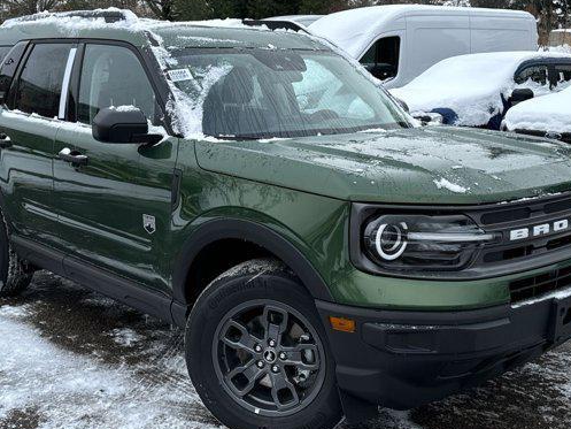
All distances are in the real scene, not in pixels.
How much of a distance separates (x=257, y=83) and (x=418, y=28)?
8.41m

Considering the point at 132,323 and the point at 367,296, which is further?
the point at 132,323

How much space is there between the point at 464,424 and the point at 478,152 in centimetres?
125

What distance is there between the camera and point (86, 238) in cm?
411

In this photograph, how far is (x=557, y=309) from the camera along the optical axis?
9.46 feet

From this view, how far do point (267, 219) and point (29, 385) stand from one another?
1.69 meters

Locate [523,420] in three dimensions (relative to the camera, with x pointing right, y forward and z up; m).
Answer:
(1.11, 3.41, -0.96)

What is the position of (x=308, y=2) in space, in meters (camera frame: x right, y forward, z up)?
(0.62, 19.81, 5.70)

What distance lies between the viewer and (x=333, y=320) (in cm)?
279

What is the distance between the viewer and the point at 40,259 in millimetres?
4583

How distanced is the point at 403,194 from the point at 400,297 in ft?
1.26

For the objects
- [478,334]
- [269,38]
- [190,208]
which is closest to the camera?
[478,334]

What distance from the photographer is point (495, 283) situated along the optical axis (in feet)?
8.97

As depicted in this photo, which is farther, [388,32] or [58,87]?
[388,32]

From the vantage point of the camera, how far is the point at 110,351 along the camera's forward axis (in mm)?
4244

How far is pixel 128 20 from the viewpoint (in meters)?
4.02

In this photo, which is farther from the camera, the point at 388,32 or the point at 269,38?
the point at 388,32

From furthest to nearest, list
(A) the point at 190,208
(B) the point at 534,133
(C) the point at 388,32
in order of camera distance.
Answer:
1. (C) the point at 388,32
2. (B) the point at 534,133
3. (A) the point at 190,208

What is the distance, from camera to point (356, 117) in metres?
4.05

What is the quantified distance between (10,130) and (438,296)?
3220 mm

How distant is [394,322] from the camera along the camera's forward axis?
2681 mm

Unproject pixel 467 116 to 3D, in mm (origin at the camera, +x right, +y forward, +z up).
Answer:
(2239, 9024, 1204)

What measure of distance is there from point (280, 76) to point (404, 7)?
8233mm
